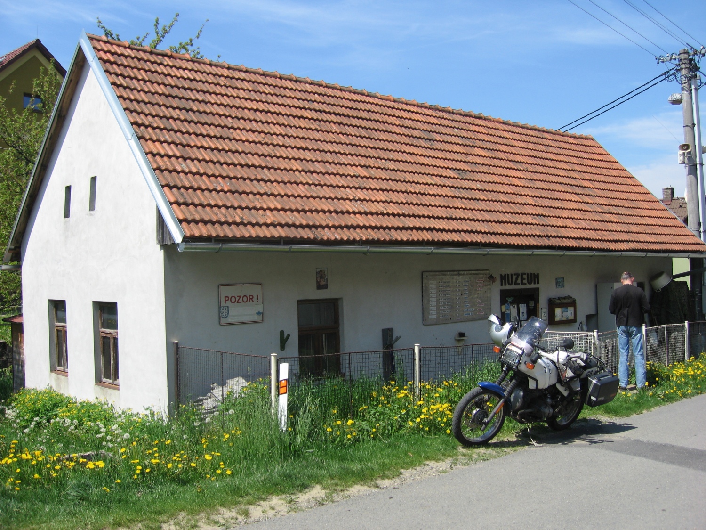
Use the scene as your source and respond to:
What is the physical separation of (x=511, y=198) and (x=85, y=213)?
8.24 meters

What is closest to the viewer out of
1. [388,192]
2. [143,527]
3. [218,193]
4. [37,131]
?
[143,527]

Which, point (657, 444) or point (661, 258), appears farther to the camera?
point (661, 258)

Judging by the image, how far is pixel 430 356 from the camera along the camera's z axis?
9781mm

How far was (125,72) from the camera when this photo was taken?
10438 millimetres

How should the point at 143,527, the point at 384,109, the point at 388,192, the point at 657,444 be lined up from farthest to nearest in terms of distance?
1. the point at 384,109
2. the point at 388,192
3. the point at 657,444
4. the point at 143,527

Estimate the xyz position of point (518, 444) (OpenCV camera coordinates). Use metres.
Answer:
(1.94, 2.11, 7.46)

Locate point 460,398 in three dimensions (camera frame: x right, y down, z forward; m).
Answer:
(1.40, 1.75, 8.34)

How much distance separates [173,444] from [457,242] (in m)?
5.97

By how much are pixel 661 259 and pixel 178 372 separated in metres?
12.8

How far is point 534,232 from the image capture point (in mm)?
12273

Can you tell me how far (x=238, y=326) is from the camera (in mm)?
8984

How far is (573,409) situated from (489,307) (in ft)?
13.7

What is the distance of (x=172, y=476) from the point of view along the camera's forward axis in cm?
603

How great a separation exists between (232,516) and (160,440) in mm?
2109

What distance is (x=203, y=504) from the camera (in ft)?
17.5

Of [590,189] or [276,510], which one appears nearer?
[276,510]

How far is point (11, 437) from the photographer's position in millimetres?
8547

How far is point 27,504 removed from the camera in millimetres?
5359

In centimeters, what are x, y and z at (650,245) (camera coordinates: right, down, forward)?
(673, -45, 1436)

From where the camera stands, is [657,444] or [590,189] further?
[590,189]

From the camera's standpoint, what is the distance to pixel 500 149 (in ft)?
50.4

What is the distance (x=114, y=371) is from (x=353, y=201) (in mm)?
4695
